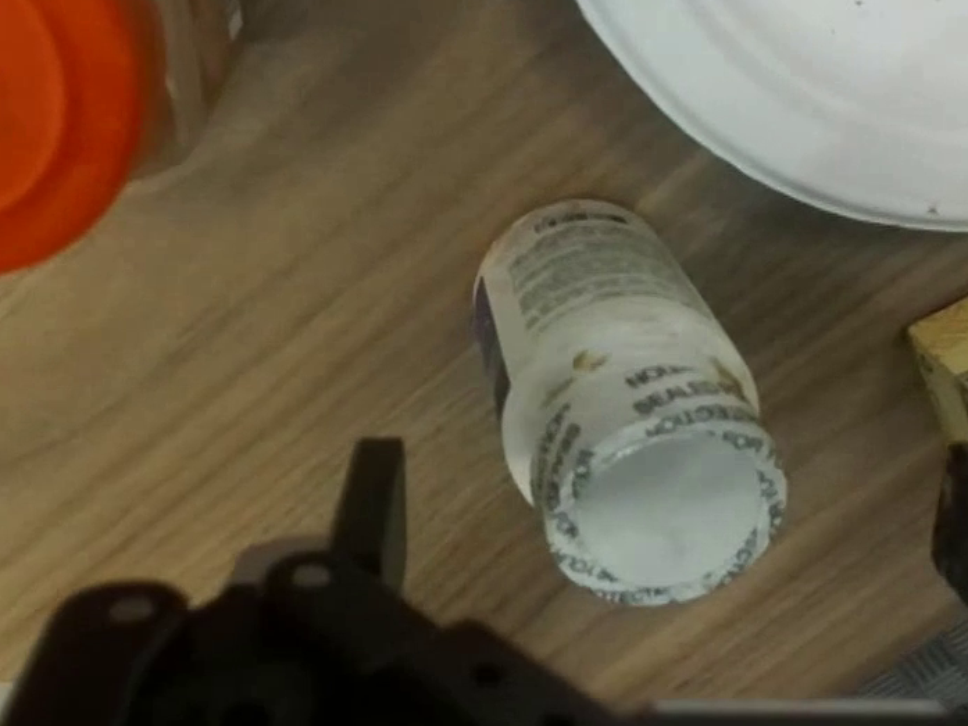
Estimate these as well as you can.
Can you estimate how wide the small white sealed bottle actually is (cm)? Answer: 4.4
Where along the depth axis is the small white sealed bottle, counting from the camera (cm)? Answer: 16.7
